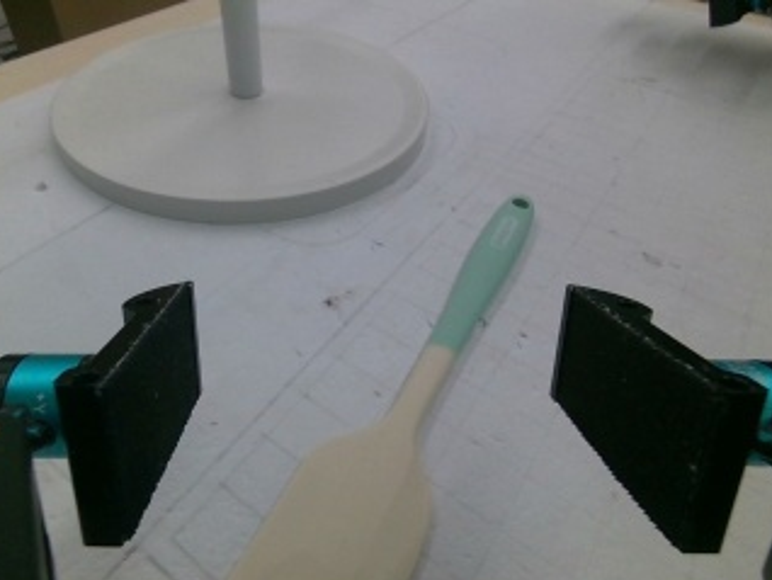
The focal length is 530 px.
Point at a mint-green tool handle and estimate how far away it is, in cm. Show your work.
Position in the image: (498, 246)
Edges: (463, 262), (502, 283)
Size in pixels = sqrt((502 - 463)^2 + (283 - 262)^2) = 44 px
Physical size ≈ 1.8 cm
Depth = focal length * physical size / size in pixels = 530 * 1.8 / 44 = 21.7 cm
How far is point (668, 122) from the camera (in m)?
0.322
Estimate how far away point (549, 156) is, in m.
0.289
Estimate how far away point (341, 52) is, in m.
0.343
